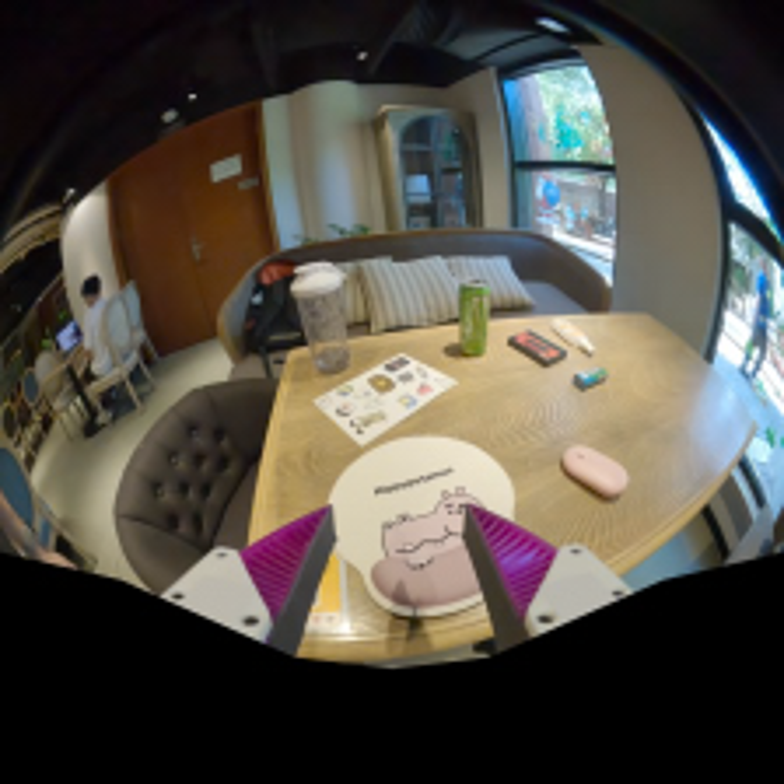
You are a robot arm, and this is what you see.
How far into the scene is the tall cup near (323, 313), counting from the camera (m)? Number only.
0.524

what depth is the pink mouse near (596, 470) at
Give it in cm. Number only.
32.6

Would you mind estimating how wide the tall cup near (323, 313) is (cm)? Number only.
7.7

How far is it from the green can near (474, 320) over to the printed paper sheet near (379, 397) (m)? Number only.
0.232

